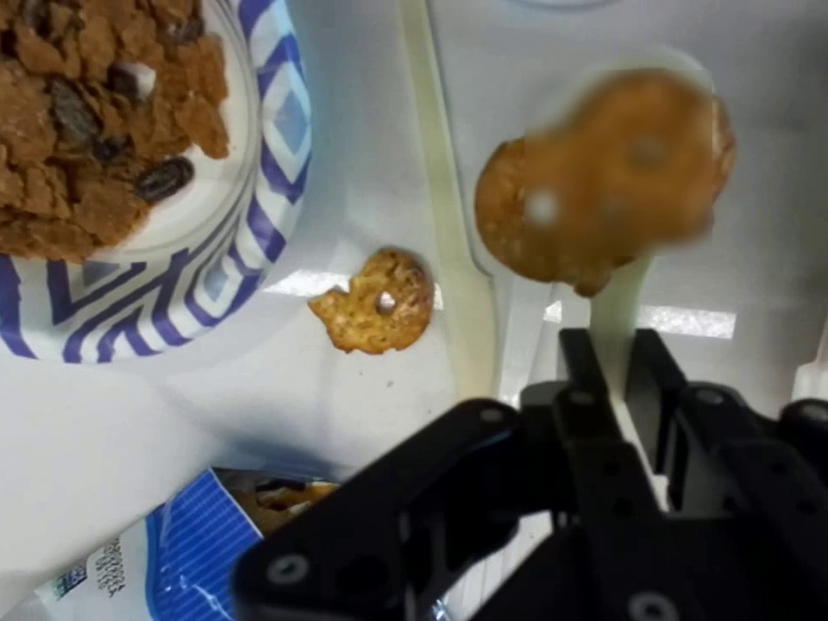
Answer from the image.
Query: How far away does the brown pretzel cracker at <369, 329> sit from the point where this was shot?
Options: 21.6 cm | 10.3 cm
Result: 21.6 cm
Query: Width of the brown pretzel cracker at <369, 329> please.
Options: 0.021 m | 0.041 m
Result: 0.041 m
